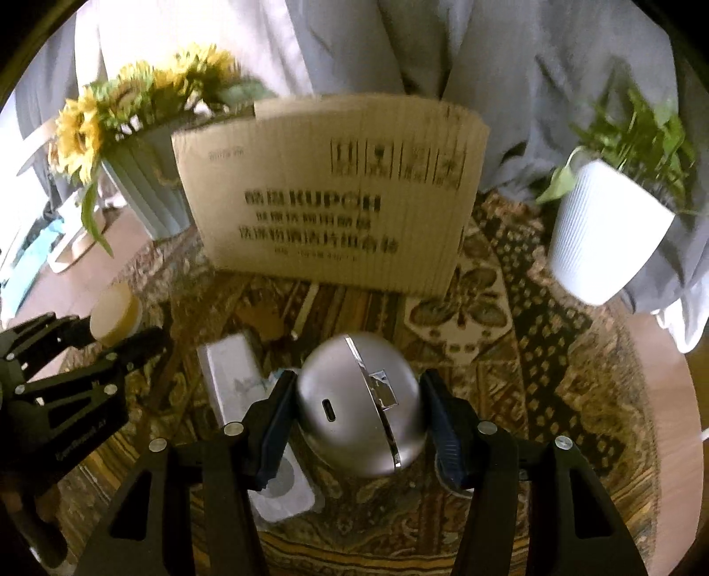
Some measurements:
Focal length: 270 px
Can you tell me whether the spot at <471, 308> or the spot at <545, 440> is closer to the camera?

spot at <545, 440>

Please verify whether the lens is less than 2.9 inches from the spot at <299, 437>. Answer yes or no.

no

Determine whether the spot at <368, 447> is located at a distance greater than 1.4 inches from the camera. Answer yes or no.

yes

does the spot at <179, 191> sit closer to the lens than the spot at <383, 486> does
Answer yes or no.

no

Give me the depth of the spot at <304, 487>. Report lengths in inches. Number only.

5.1

